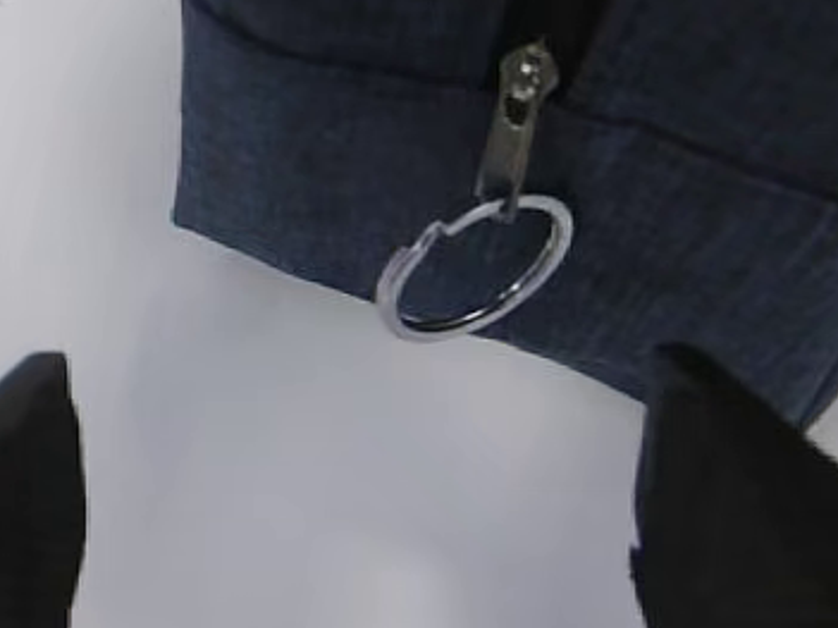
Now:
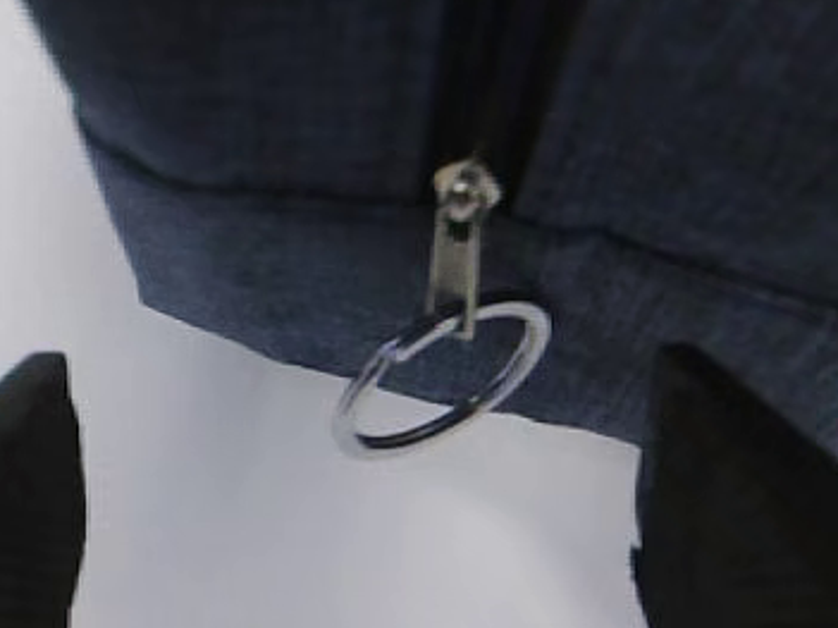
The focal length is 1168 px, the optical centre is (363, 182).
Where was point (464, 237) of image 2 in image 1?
[520, 120]
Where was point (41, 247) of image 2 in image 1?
[75, 176]
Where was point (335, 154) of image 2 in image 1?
[420, 29]
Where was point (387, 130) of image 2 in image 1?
[471, 8]
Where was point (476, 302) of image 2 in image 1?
[520, 187]
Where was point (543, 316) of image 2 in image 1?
[569, 218]
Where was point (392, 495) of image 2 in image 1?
[394, 420]
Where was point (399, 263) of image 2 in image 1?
[453, 153]
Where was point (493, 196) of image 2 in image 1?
[551, 82]
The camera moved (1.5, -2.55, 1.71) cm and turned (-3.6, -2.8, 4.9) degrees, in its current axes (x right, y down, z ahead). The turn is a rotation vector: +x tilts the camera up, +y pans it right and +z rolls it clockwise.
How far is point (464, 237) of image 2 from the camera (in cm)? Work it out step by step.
In image 1: (520, 120)
Lens distortion: small
With the camera's turn undone = (520, 120) rotated by (3.6, 2.8, -4.9) degrees = (570, 30)
Disparity in y = 30 - 237 = -207 px
Pixels from centre = 30 - 182 = -152 px
Depth = (focal length * move down - pixels from centre * move ahead) / disparity = (1168 * (-2.55) - (-152) * 1.71) / (-207) = (-2978.4 - (-259.92)) / (-207) = -2718.48 / (-207) = 13.1 cm
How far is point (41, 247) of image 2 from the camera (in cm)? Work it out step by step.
In image 1: (75, 176)
Lens distortion: small
With the camera's turn undone = (75, 176) rotated by (3.6, 2.8, -4.9) degrees = (132, 125)
Disparity in y = 125 - 247 = -122 px
Pixels from centre = 125 - 182 = -57 px
Depth = (focal length * move down - pixels from centre * move ahead) / disparity = (1168 * (-2.55) - (-57) * 1.71) / (-122) = (-2978.4 - (-97.47)) / (-122) = -2880.93 / (-122) = 23.6 cm
